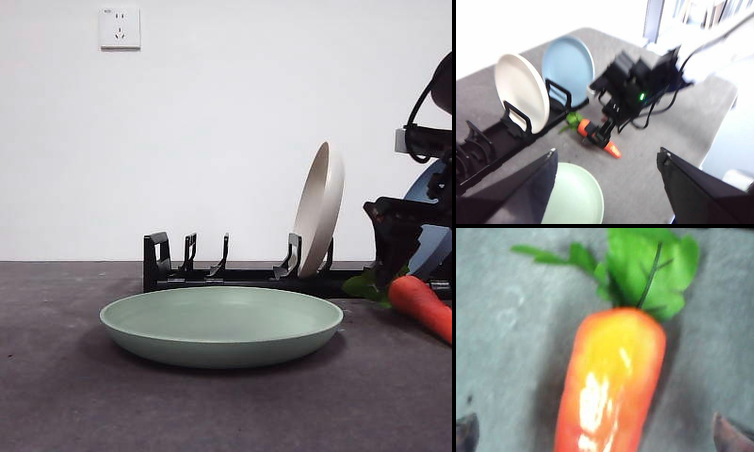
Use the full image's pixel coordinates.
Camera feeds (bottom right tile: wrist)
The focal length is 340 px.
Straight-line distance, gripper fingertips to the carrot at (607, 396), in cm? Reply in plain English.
The carrot at (607, 396) lies roughly 1.3 centimetres from the fingertips.
